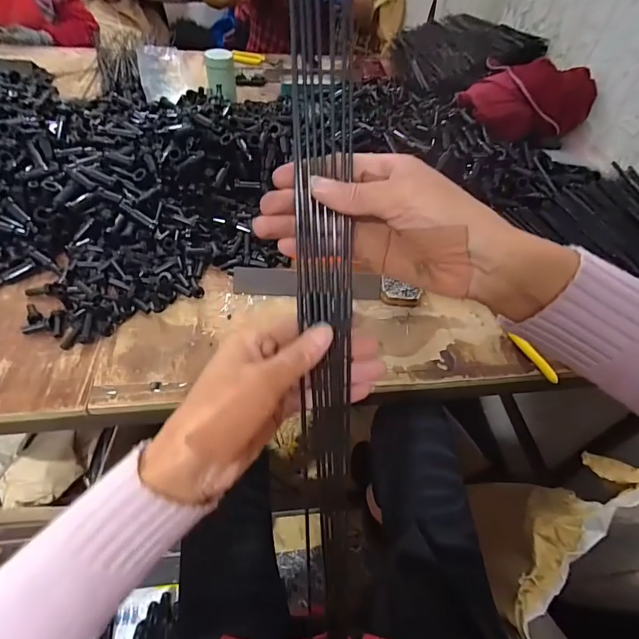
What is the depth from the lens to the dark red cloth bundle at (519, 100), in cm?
82.3
